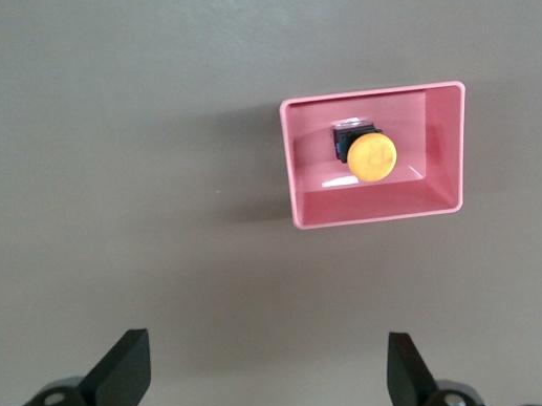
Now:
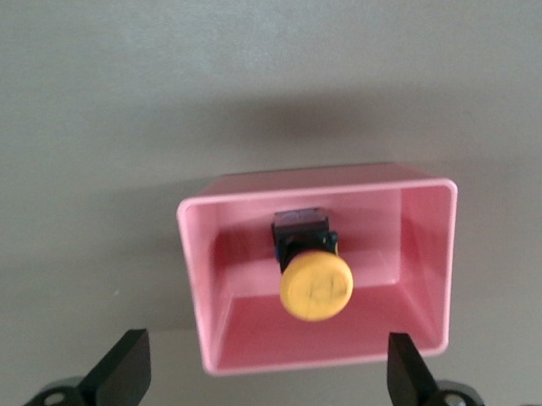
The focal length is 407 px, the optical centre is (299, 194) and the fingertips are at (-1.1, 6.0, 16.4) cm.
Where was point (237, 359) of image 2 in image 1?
[316, 219]
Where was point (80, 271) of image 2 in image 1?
[193, 176]
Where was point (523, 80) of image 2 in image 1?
[514, 19]
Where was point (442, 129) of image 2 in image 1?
[454, 58]
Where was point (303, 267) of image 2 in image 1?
[364, 142]
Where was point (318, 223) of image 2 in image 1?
[366, 126]
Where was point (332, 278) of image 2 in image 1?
[383, 149]
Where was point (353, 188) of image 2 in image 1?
[394, 89]
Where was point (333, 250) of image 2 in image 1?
[382, 133]
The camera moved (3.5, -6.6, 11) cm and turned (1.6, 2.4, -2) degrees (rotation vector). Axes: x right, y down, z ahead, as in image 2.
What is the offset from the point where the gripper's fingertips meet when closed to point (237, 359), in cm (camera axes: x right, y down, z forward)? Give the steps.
In image 1: (316, 219)
Lens distortion: small
With the camera's turn undone = (316, 219) rotated by (-1.6, -2.4, 2) degrees = (298, 231)
Disparity in y = 231 - 359 = -128 px
Pixels from centre = 231 - 194 = 37 px
Depth = (focal length × move down - pixels from centre × move ahead) / disparity = (407 × (-6.6) - 37 × 11) / (-128) = (-2686.2 - 407) / (-128) = -3093.2 / (-128) = 24.2 cm
Right of the camera = (x - centre x) × depth / focal length = (237 - 299) × 24.2 / 407 = -3.7 cm
Down from the camera = (y - centre y) × depth / focal length = (359 - 194) × 24.2 / 407 = 9.8 cm
Offset = (right, down, depth) - fingertips = (-3.7, 9.8, 24.2) - (-1.1, 6.0, 16.4) = (-2.6, 3.8, 7.8) cm
Between the fingers? no
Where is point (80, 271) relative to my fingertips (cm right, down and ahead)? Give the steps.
In image 1: (193, 176)
Lens distortion: small
With the camera's turn undone = (193, 176) rotated by (-1.6, -2.4, 2) degrees = (175, 183)
Disparity in x = 175 - 80 = 95 px
Pixels from centre = 175 - 299 = -124 px
Depth = (focal length × move right - pixels from centre × move ahead) / disparity = (407 × 3.5 - (-124) × 11) / 95 = (1424.5 - (-1364)) / 95 = 2788.5 / 95 = 29.4 cm
Right of the camera = (x - centre x) × depth / focal length = (80 - 299) × 29.4 / 407 = -15.8 cm
Down from the camera = (y - centre y) × depth / focal length = (271 - 194) × 29.4 / 407 = 5.6 cm
Offset = (right, down, depth) - fingertips = (-15.8, 5.6, 29.4) - (-1.1, 6.0, 16.4) = (-14.7, -0.4, 13.0) cm
Between the fingers? no
